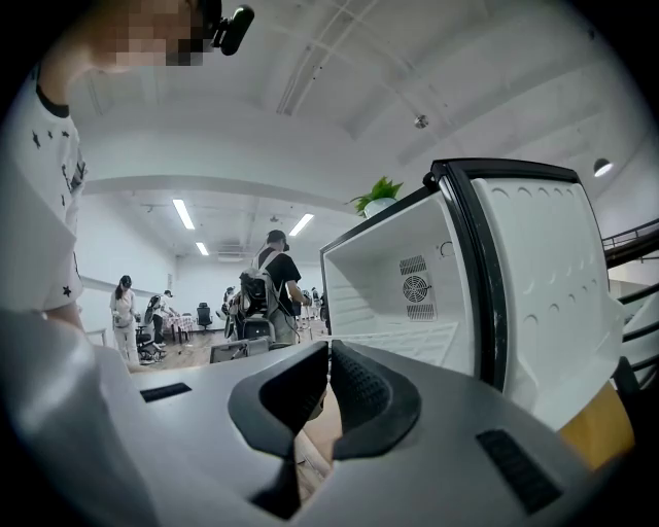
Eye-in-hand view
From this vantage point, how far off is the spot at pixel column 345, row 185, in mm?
1835 millimetres
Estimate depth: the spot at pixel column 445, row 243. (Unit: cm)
35.5 centimetres
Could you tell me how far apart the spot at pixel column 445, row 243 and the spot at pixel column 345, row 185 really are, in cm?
174.8 centimetres
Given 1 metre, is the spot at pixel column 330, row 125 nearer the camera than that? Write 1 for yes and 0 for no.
0
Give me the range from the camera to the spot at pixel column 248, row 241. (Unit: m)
4.442 metres
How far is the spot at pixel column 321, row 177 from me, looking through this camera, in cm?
165.3 centimetres
